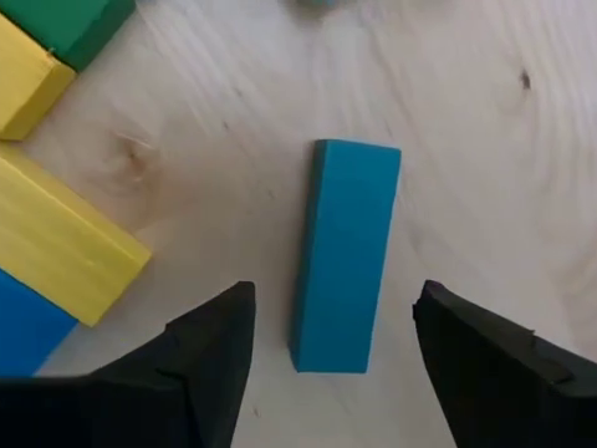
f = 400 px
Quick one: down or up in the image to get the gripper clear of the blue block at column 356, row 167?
down
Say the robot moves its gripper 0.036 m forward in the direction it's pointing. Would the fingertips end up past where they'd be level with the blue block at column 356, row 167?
yes
